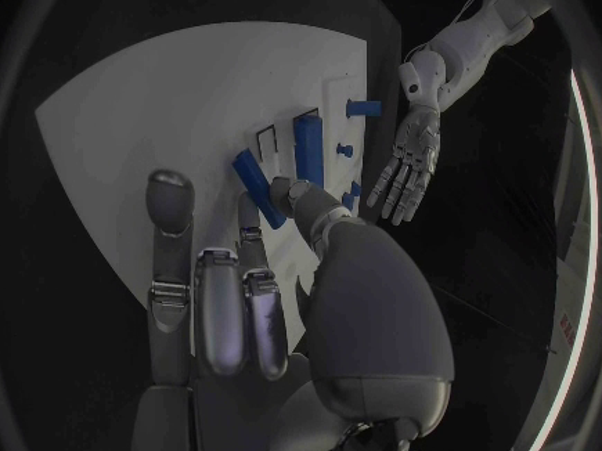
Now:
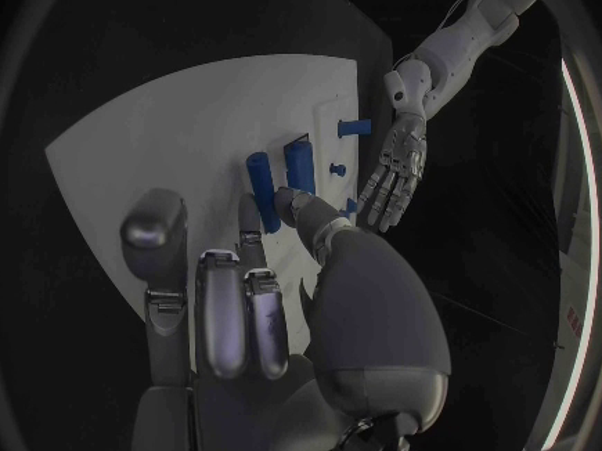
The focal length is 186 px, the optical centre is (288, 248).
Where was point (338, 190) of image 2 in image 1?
[344, 171]
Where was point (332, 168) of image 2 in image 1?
[339, 148]
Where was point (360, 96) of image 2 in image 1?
[368, 77]
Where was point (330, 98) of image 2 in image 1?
[339, 76]
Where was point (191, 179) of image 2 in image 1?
[192, 148]
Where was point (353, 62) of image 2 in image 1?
[363, 43]
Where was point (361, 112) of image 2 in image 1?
[370, 94]
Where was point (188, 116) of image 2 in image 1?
[191, 80]
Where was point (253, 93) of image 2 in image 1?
[261, 61]
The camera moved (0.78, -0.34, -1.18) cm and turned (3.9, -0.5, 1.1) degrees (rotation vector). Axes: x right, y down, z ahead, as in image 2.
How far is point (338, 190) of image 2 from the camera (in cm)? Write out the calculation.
Match in image 1: (344, 171)
Lens distortion: too large to triangulate
Estimated depth ≈ 31.1 cm
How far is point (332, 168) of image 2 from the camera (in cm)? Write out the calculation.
Match in image 1: (339, 148)
Lens distortion: too large to triangulate
Estimated depth ≈ 26.3 cm
